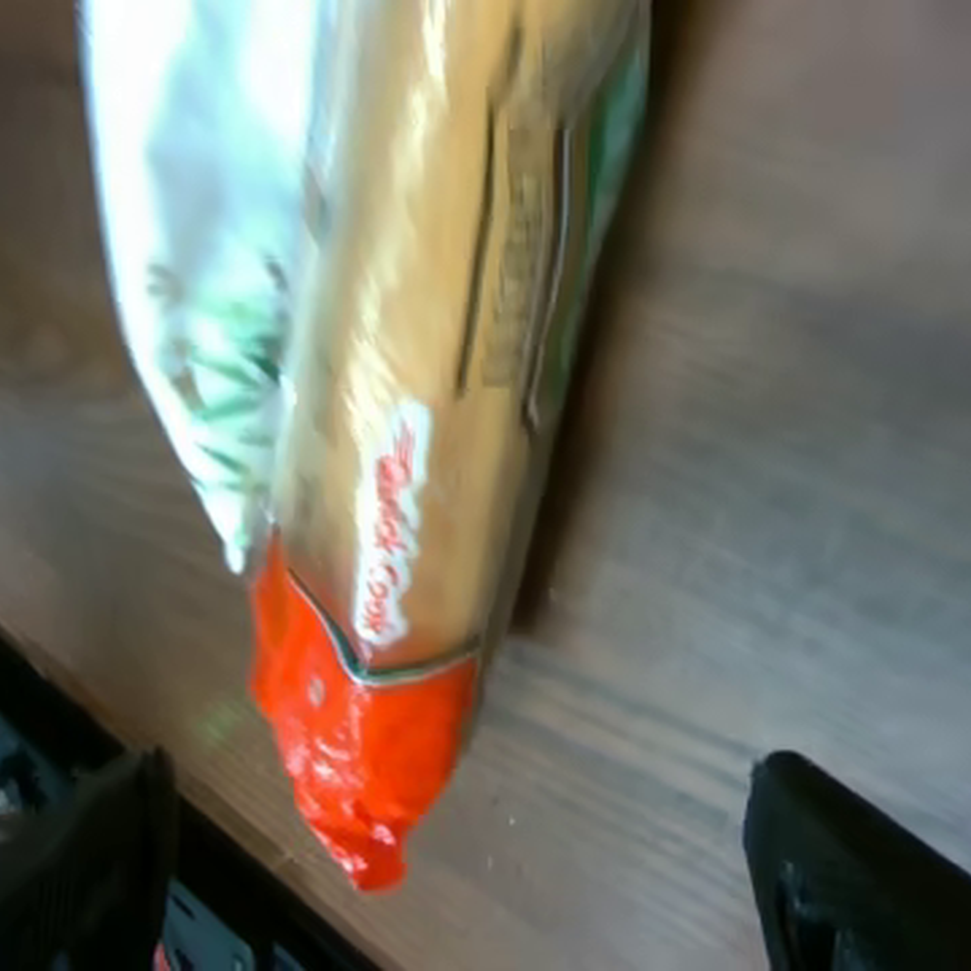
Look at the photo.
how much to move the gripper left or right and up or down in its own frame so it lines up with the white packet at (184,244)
0.06 m left, then 0.04 m up

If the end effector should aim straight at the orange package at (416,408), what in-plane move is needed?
0.01 m left, then 0.02 m up

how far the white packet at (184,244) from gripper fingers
0.13 m

